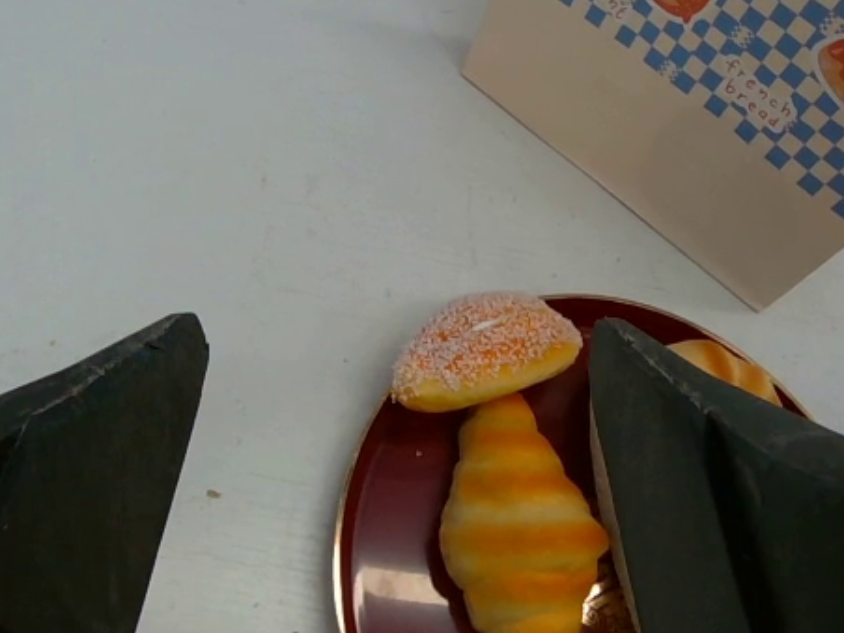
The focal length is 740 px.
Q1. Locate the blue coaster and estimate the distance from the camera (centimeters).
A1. I can't find the blue coaster in this picture.

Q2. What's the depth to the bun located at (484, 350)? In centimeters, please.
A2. 36.3 centimeters

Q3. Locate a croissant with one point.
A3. (520, 534)

